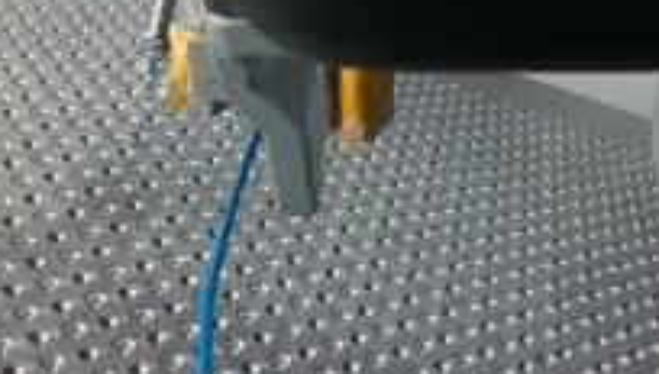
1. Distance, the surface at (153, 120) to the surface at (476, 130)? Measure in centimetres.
roughly 22.0 cm
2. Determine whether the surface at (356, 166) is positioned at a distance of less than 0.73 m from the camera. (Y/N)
Y
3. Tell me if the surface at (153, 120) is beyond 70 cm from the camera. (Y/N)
N
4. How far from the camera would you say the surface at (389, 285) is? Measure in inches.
roughly 19.0 in
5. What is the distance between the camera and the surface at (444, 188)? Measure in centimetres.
roughly 57.4 cm
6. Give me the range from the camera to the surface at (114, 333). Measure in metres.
roughly 0.405 m
